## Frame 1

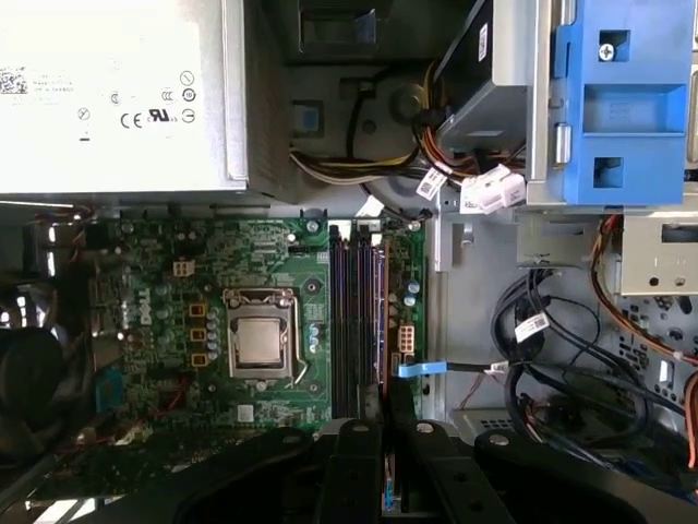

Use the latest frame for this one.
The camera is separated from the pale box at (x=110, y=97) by 6 in.
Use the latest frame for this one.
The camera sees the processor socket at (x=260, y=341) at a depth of 12 in.
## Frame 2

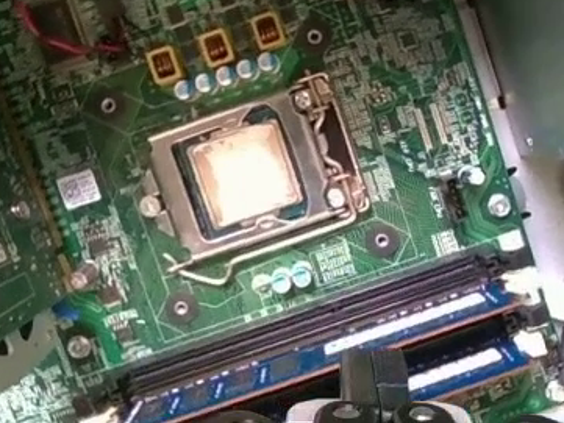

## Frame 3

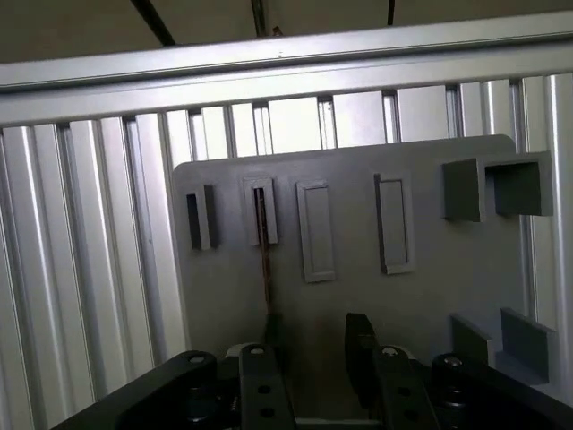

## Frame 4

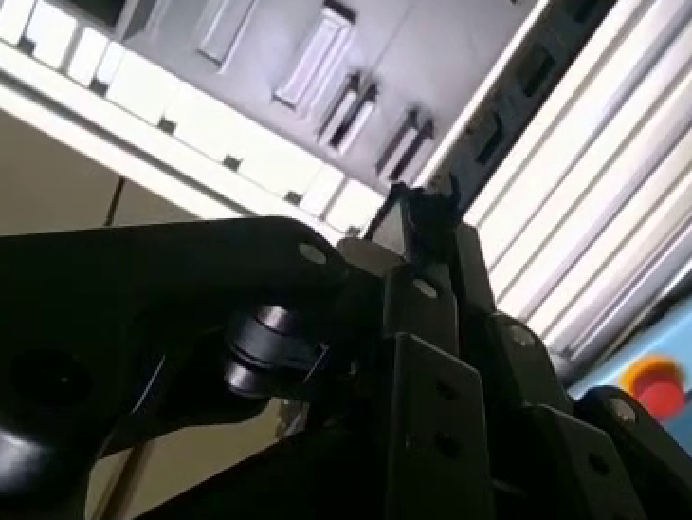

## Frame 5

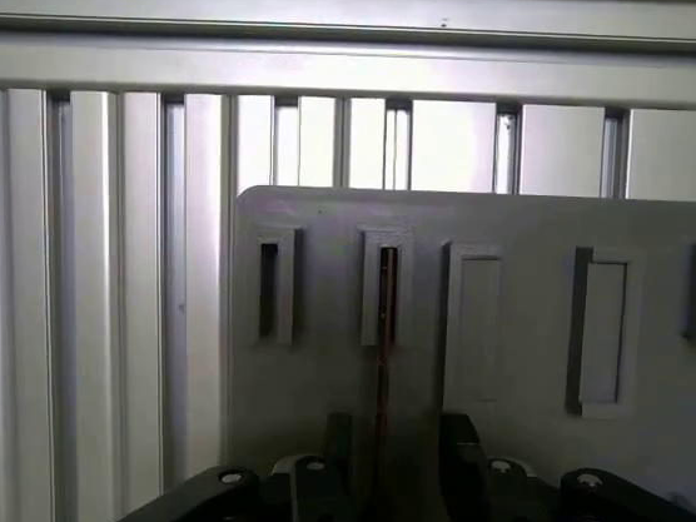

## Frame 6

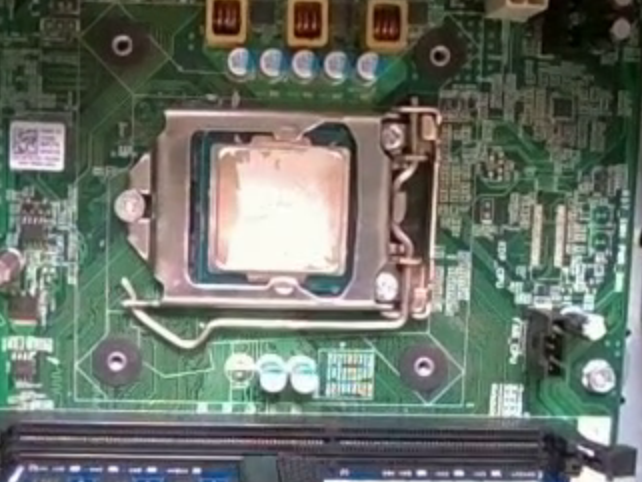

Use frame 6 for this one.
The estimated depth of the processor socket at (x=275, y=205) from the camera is 7 in.
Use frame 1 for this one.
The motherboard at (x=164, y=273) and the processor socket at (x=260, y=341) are 3 in apart.
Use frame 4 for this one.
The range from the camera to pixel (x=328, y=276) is 4 in.
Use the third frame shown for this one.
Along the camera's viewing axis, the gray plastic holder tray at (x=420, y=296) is 8 in out.
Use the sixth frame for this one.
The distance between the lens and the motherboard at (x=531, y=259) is 8 in.
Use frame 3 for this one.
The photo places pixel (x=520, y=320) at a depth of 8 in.
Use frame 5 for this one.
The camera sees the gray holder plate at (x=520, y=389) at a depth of 7 in.
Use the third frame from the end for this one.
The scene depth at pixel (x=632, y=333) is 18 in.
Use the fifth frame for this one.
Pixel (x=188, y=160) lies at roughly 7 in from the camera.
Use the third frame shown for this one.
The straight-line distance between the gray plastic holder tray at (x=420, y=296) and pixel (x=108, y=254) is 8 in.
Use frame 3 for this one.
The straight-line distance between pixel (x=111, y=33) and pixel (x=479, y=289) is 43 in.
